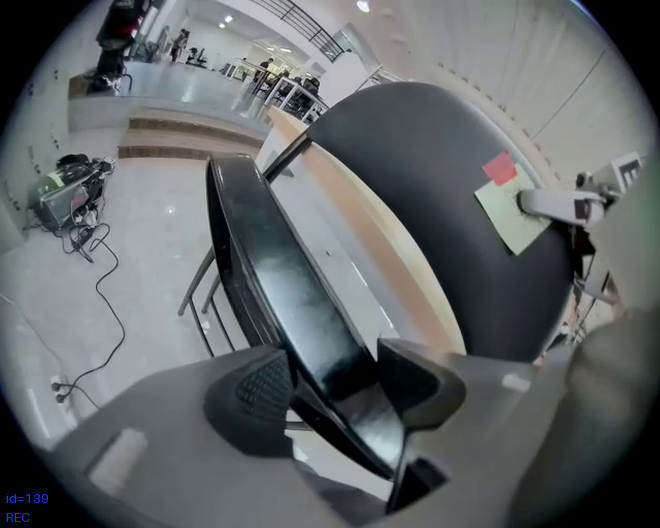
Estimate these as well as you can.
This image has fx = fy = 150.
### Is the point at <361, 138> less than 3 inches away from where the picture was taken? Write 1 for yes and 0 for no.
0

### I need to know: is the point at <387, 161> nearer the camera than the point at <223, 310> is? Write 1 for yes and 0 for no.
1

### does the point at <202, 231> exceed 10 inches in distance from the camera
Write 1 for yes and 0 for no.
1

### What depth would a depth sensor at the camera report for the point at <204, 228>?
Roughly 29 inches from the viewpoint.

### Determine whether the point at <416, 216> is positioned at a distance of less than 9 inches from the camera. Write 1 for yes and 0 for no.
1

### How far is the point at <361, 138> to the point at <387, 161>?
Somewhere around 2 inches.

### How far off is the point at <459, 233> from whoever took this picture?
Roughly 6 inches from the viewpoint.

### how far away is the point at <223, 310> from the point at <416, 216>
Roughly 32 inches in a straight line.

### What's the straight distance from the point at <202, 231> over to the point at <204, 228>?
Somewhere around 1 inch.

